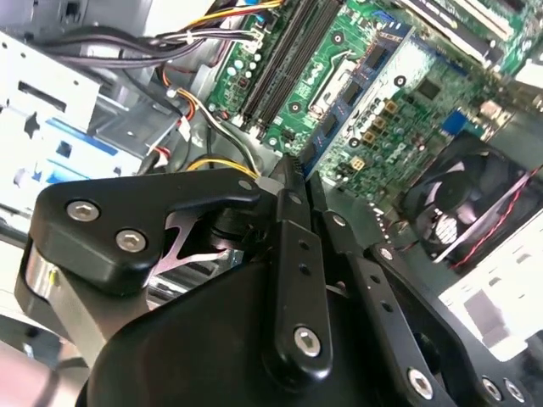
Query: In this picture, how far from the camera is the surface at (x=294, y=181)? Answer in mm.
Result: 145 millimeters
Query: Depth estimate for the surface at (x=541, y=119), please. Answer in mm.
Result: 269 millimeters
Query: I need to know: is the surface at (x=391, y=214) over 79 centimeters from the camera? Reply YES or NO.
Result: NO
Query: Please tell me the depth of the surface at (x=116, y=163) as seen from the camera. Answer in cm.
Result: 21.8 centimeters
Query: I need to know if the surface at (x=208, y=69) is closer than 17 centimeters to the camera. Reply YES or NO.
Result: NO
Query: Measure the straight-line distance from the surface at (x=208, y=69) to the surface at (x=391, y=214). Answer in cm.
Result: 24.6 centimeters
